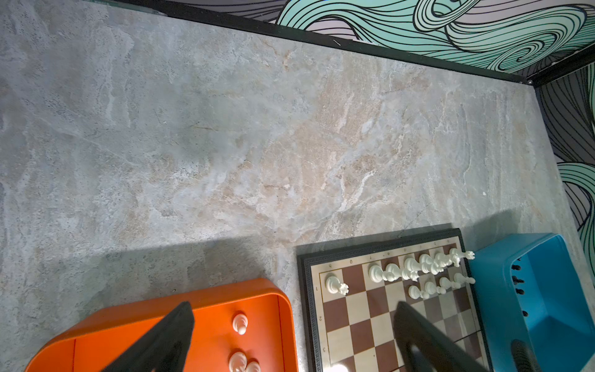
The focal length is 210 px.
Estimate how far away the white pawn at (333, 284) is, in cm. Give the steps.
Physical size ~ 2.8 cm
Edge pixels: (326, 279), (346, 294)
Size in pixels = sqrt((346 - 326)**2 + (294 - 279)**2) = 25 px
Depth = focal length * physical size / size in pixels = 210 * 2.8 / 25 = 23.5 cm
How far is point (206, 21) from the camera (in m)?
0.283
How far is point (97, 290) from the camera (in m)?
0.195
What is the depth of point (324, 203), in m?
0.289
